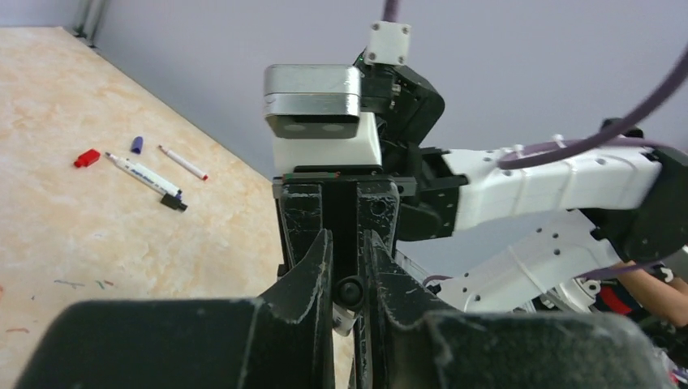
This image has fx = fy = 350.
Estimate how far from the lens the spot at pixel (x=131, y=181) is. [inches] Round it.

19

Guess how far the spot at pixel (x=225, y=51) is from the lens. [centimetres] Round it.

67

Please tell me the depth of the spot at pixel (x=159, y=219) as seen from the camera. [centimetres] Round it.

46

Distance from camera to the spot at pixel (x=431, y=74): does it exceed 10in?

Yep.

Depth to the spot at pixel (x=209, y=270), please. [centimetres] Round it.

45

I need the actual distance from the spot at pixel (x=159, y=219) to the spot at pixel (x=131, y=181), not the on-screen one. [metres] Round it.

0.07

